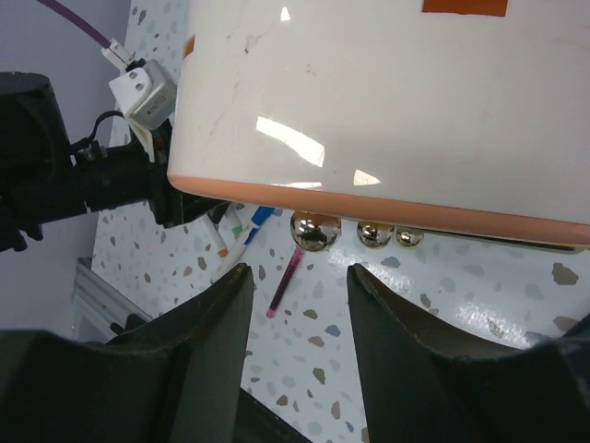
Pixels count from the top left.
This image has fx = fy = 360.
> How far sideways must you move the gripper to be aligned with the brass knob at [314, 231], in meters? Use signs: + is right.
0.007
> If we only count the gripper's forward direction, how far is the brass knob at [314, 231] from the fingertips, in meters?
0.018
